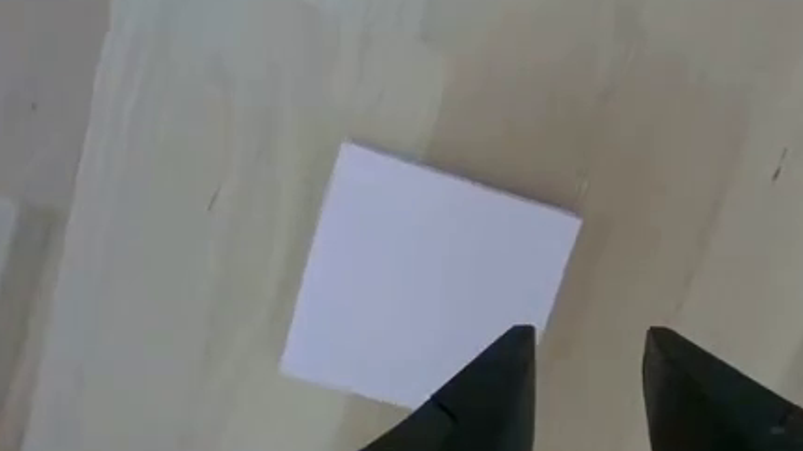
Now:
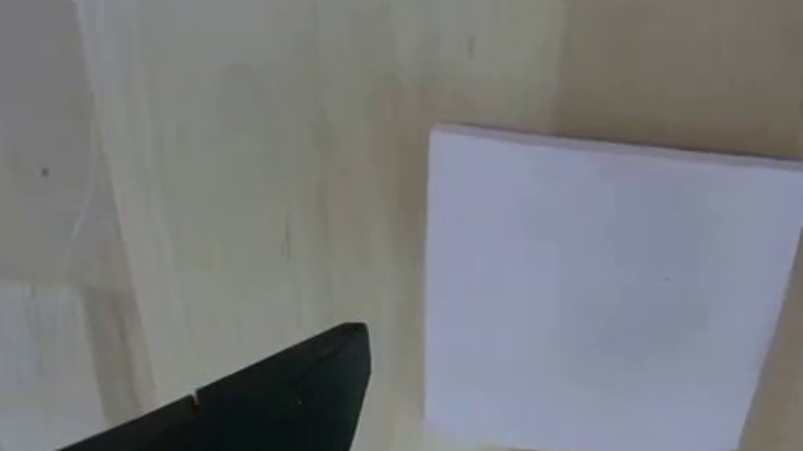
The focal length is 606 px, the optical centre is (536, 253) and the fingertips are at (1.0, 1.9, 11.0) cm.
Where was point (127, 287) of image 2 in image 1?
[65, 212]
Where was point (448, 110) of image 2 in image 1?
[357, 134]
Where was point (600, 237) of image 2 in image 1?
[443, 240]
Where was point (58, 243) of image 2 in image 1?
[19, 164]
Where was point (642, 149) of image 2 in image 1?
[479, 185]
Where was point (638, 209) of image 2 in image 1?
[469, 225]
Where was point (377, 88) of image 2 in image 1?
[312, 110]
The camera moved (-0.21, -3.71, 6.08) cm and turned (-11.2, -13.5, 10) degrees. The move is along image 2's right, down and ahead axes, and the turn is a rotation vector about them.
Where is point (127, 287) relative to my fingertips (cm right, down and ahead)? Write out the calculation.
Match in image 1: (65, 212)
Lens distortion: small
Without the rotation = (65, 212) rotated by (11.2, 13.5, -10) degrees = (246, 166)
Parallax in y = 166 - 287 = -121 px
Pixels from centre = 166 - 253 = -87 px
Depth = (focal length * move down - pixels from centre * move ahead) / parallax = (606 * (-3.71) - (-87) * 6.08) / (-121) = (-2248.26 - (-528.96)) / (-121) = -1719.3 / (-121) = 14.2 cm
Right of the camera = (x - centre x) * depth / focal length = (127 - 536) * 14.2 / 606 = -9.6 cm
Down from the camera = (y - centre y) * depth / focal length = (287 - 253) * 14.2 / 606 = 0.8 cm
From the fingertips = (right, down, depth) - fingertips = (-9.6, 0.8, 14.2) - (1.0, 1.9, 11.0) = (-10.6, -1.1, 3.2) cm
If I closed now, would that point be between the fingertips? no
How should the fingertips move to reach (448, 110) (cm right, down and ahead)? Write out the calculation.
Match in image 1: (357, 134)
Lens distortion: small
Without the rotation = (357, 134) rotated by (11.2, 13.5, -10) degrees = (471, 35)
Parallax in y = 35 - 110 = -75 px
Pixels from centre = 35 - 253 = -218 px
Depth = (focal length * move down - pixels from centre * move ahead) / parallax = (606 * (-3.71) - (-218) * 6.08) / (-75) = (-2248.26 - (-1325.44)) / (-75) = -922.82 / (-75) = 12.3 cm
Right of the camera = (x - centre x) * depth / focal length = (448 - 536) * 12.3 / 606 = -1.8 cm
Down from the camera = (y - centre y) * depth / focal length = (110 - 253) * 12.3 / 606 = -2.9 cm
From the fingertips = (right, down, depth) - fingertips = (-1.8, -2.9, 12.3) - (1.0, 1.9, 11.0) = (-2.8, -4.8, 1.3) cm
If I closed now, would that point be between the fingertips? no
